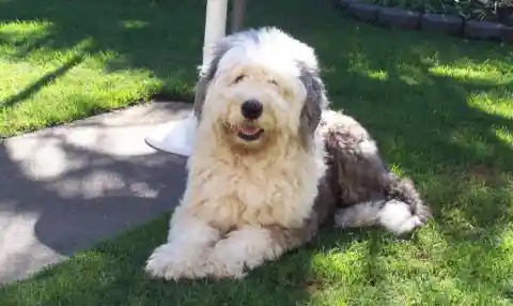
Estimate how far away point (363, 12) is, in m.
9.539
